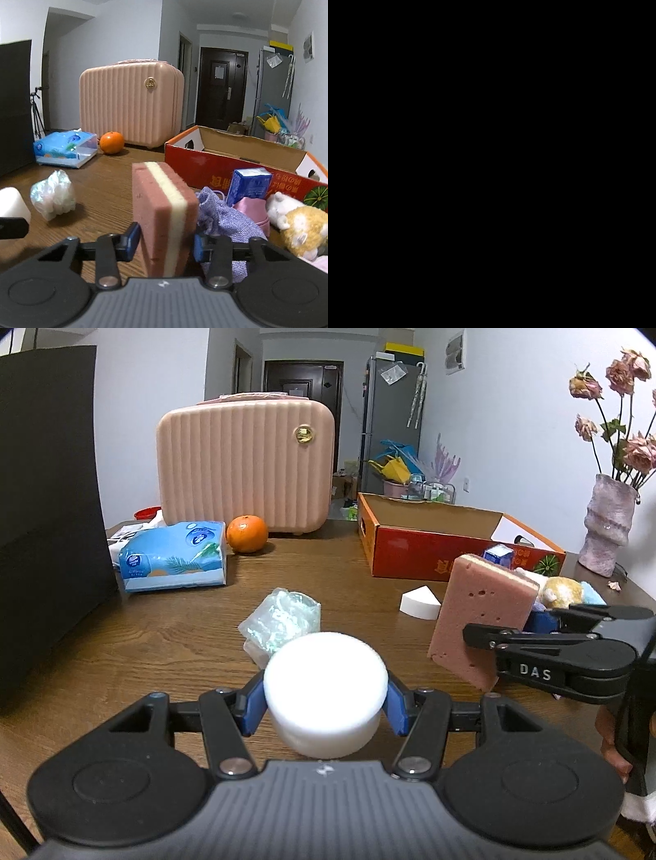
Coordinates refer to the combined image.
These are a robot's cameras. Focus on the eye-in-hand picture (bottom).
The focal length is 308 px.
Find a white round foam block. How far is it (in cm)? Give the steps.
Position in the image: (326, 672)
Edge pixels: (265, 695), (386, 695)
Apparent size = 386 - 265 = 121 px
Actual size ≈ 4.8 cm
Depth = focal length * actual size / apparent size = 308 * 4.8 / 121 = 12.2 cm
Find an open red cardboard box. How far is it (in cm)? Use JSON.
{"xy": [430, 557], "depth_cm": 39.1}
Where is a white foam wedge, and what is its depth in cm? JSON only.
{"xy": [421, 604], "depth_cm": 32.2}
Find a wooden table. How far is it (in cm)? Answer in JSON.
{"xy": [164, 639], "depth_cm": 27.0}
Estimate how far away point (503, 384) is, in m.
1.133
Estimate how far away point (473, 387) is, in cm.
146.1
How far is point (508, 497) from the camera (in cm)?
129.3
